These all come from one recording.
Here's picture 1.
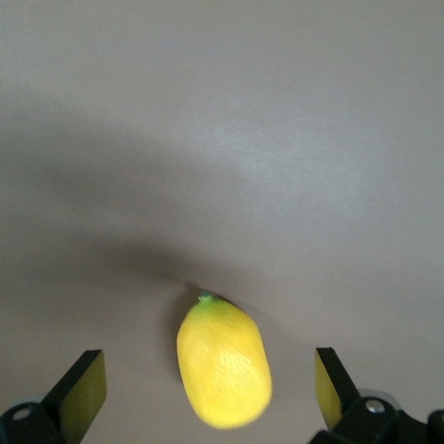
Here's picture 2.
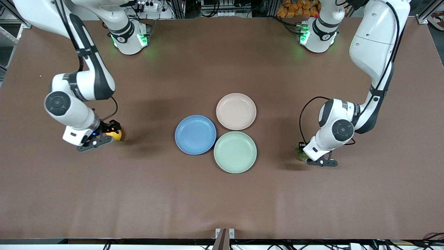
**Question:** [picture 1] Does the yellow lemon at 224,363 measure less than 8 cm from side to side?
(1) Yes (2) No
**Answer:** (1) Yes

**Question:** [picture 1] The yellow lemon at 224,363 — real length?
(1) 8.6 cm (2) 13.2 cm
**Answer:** (1) 8.6 cm

